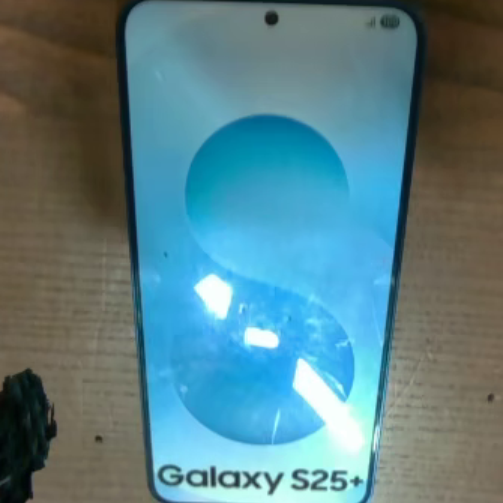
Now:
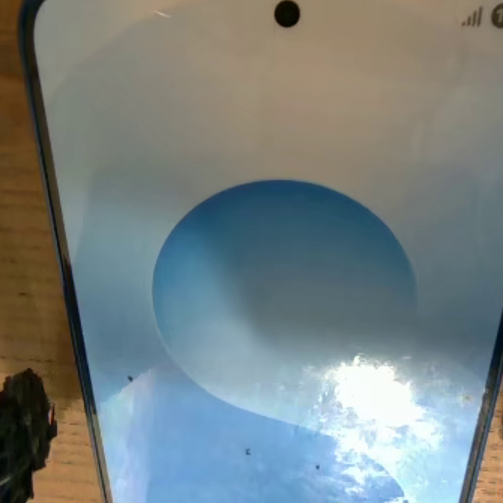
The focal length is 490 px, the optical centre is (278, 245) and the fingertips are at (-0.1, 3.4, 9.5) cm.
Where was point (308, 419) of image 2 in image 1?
[283, 281]
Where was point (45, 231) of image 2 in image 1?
[113, 157]
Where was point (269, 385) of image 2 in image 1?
[258, 258]
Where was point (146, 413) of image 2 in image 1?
[174, 281]
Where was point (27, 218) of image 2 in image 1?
[101, 148]
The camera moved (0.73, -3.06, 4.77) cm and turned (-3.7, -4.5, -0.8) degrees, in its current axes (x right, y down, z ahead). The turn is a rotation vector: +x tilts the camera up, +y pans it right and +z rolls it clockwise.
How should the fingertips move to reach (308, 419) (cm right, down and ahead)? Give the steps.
In image 1: (283, 281)
Lens distortion: small
With the camera's turn undone = (283, 281) rotated by (3.7, 4.5, 0.8) degrees = (321, 250)
Disparity in y = 250 - 419 = -169 px
Pixels from centre = 250 - 245 = 5 px
Depth = (focal length * move down - pixels from centre * move ahead) / disparity = (490 * (-3.06) - 5 * 4.77) / (-169) = (-1499.4 - 23.85) / (-169) = -1523.25 / (-169) = 9.0 cm
Right of the camera = (x - centre x) * depth / focal length = (308 - 278) * 9.0 / 490 = 0.6 cm
Down from the camera = (y - centre y) * depth / focal length = (419 - 245) * 9.0 / 490 = 3.2 cm
Offset = (right, down, depth) - fingertips = (0.6, 3.2, 9.0) - (-0.1, 3.4, 9.5) = (0.7, -0.2, -0.5) cm
If I closed now, would that point be between the fingertips? yes
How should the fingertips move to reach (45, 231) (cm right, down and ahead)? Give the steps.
In image 1: (113, 157)
Lens distortion: small
With the camera's turn undone = (113, 157) rotated by (3.7, 4.5, 0.8) degrees = (154, 124)
Disparity in x = 154 - 45 = 109 px
Pixels from centre = 154 - 278 = -124 px
Depth = (focal length * move right - pixels from centre * move ahead) / disparity = (490 * 0.73 - (-124) * 4.77) / 109 = (357.7 - (-591.48)) / 109 = 949.18 / 109 = 8.7 cm
Right of the camera = (x - centre x) * depth / focal length = (45 - 278) * 8.7 / 490 = -4.1 cm
Down from the camera = (y - centre y) * depth / focal length = (231 - 245) * 8.7 / 490 = -0.2 cm
Offset = (right, down, depth) - fingertips = (-4.1, -0.2, 8.7) - (-0.1, 3.4, 9.5) = (-4.0, -3.6, -0.8) cm
If I closed now, would that point be between the fingertips? no
